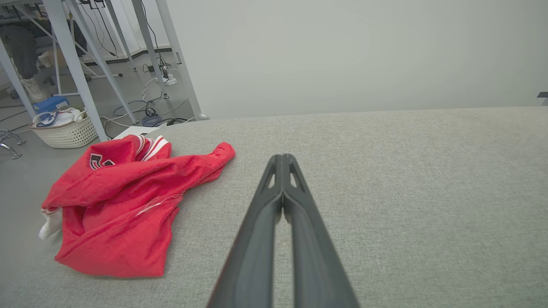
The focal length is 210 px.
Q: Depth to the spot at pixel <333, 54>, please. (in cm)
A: about 59.5 centimetres
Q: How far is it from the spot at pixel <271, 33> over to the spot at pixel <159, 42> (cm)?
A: about 254.7 centimetres
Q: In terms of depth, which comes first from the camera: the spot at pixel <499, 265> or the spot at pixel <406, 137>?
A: the spot at pixel <499, 265>
